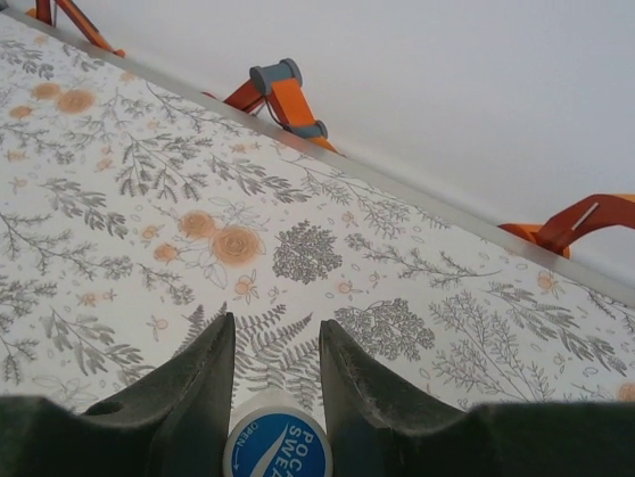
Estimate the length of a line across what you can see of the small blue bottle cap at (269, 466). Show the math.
Actual size ≈ 2.5 cm
Edge pixels: (223, 466), (331, 466)
Size in pixels = 331 - 223 = 108 px
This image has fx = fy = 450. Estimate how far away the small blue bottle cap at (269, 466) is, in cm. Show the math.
Depth = focal length * actual size / size in pixels = 450 * 2.5 / 108 = 10.4 cm
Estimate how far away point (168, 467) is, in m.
0.07
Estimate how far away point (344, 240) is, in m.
0.38
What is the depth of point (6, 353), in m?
0.32
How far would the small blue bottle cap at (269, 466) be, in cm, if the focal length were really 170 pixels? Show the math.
Depth = focal length * actual size / size in pixels = 170 * 2.5 / 108 = 3.9 cm
